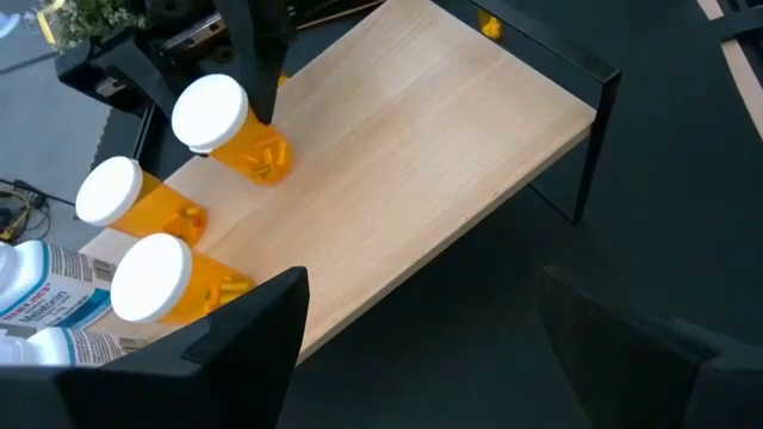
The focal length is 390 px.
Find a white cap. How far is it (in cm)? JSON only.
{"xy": [210, 112], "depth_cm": 20.6}
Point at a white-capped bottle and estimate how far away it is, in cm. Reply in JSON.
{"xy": [54, 279], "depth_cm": 23.8}
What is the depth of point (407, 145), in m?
0.25
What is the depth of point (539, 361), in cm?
30.3
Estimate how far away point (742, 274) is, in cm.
27.9
